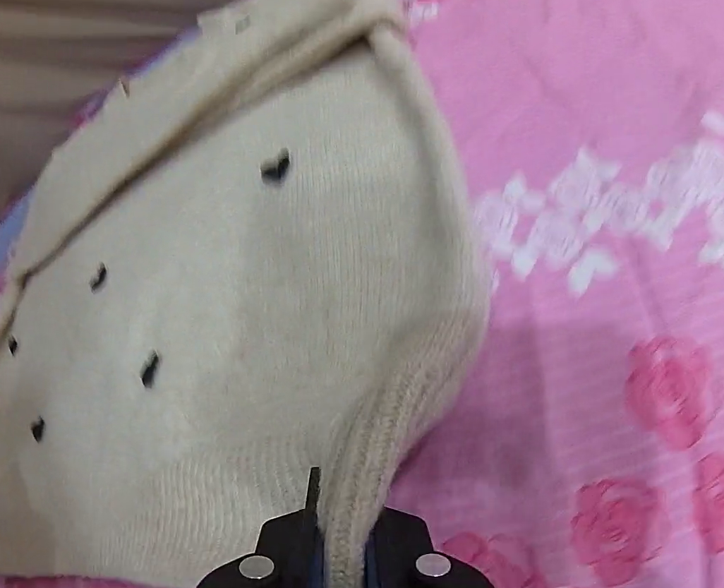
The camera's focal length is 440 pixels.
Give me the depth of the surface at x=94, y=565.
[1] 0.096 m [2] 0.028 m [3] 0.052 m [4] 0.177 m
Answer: [4] 0.177 m
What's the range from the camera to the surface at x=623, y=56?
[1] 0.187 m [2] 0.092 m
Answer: [1] 0.187 m
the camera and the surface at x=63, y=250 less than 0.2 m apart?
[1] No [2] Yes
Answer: [1] No
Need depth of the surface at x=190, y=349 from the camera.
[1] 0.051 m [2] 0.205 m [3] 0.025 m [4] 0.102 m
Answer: [2] 0.205 m
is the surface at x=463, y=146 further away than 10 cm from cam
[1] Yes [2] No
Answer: [1] Yes
